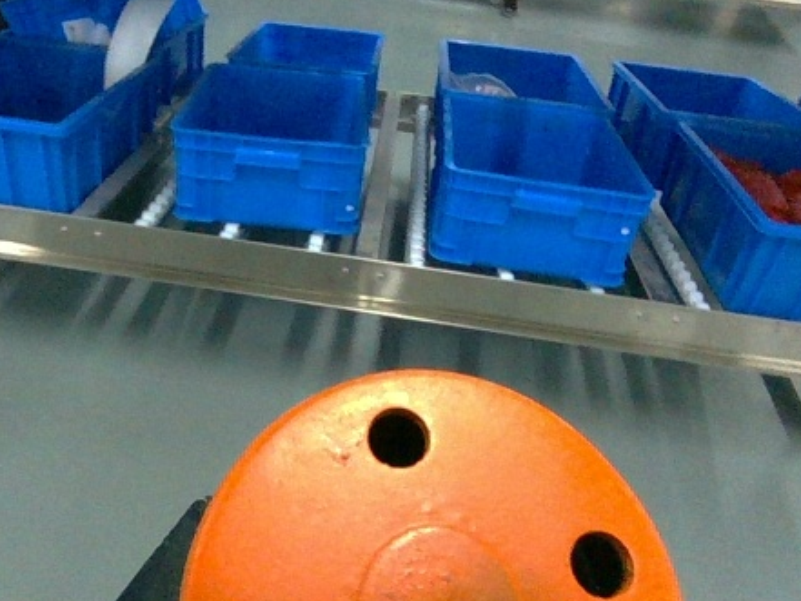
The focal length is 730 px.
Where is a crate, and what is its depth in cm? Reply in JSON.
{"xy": [231, 138], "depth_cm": 115.7}
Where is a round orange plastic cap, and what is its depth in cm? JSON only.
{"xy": [424, 565], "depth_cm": 6.6}
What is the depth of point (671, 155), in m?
1.483
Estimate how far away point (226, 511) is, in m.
0.070
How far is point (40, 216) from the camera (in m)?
1.196
